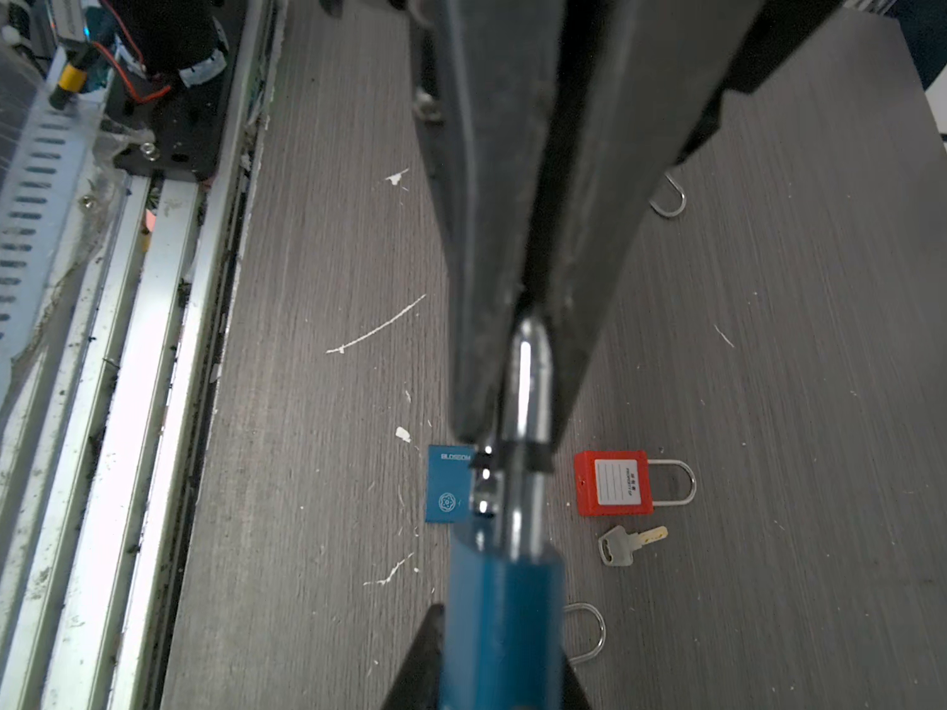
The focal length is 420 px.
**Question:** Distance of the key at pixel (618,544) from the gripper fingertips (centimetres)? Digits only.
**Answer:** 21.8

**Question:** Distance of the red padlock at pixel (610,474) from the gripper fingertips (centimetres)? Digits only.
**Answer:** 20.1

